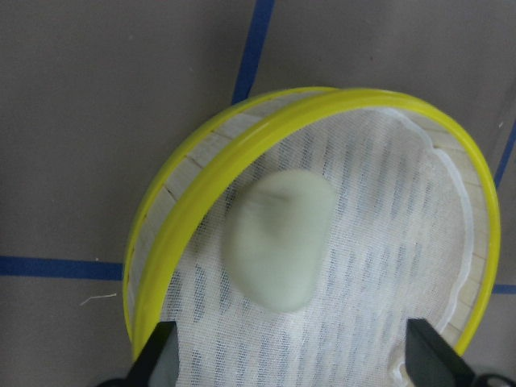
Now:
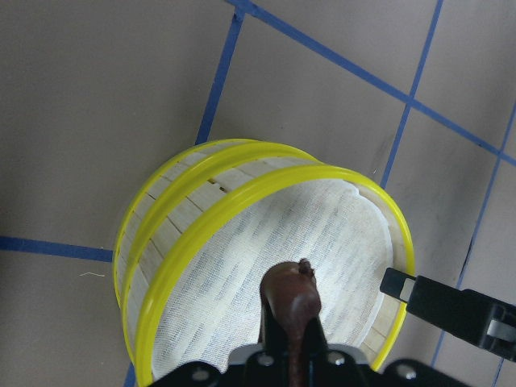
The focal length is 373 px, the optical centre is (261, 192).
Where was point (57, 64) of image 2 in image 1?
out of view
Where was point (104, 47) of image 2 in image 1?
out of view
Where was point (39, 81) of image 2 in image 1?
out of view
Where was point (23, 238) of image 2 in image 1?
out of view
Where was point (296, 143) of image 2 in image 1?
[390, 84]
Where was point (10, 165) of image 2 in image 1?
out of view
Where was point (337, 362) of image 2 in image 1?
on the gripper
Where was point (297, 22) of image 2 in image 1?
out of view
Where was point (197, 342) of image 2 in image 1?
out of view
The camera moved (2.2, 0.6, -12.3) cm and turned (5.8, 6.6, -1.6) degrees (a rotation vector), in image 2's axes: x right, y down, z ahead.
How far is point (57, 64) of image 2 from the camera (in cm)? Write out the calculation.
Match in image 1: out of view, so can't triangulate
Depth ≈ 26.6 cm
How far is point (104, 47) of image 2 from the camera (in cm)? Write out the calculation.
Match in image 1: out of view, so can't triangulate
Depth ≈ 27.8 cm
